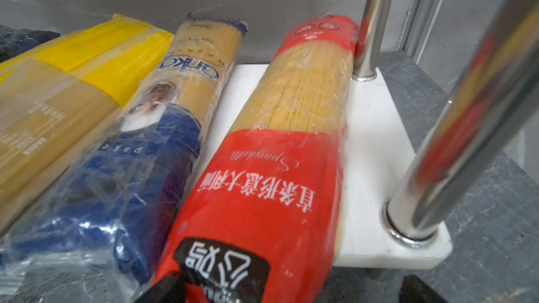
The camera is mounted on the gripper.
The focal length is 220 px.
Operator: In the approach direction, what's the distance between the fingertips and the red pack at (290, 181)? Give it in centimetres.
Robot: approx. 2.1 cm
Operator: For a straight-on approach to the red pack at (290, 181), what lateral and vertical repositioning does the gripper need first? Give it in centimetres.
Robot: 0.0 cm right, 3.4 cm up
